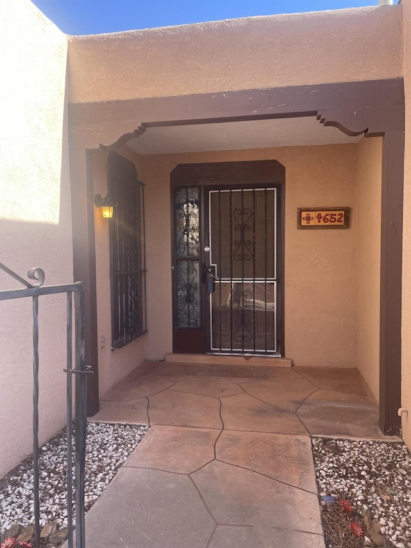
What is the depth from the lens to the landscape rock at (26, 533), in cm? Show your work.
Edge pixels: (29, 525), (29, 542)
True size parallel to the image plane ≈ 9.0 cm
Size in the image = 542 - 525 = 17 px
Focal length ≈ 350 px
Depth = focal length · true size / size in the image = 350 · 9.0 / 17 = 185.3 cm
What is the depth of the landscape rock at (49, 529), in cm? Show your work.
Edge pixels: (40, 530), (56, 530)
True size parallel to the image plane ≈ 8.2 cm
Size in the image = 56 - 40 = 16 px
Depth = focal length · true size / size in the image = 350 · 8.2 / 16 = 179.4 cm
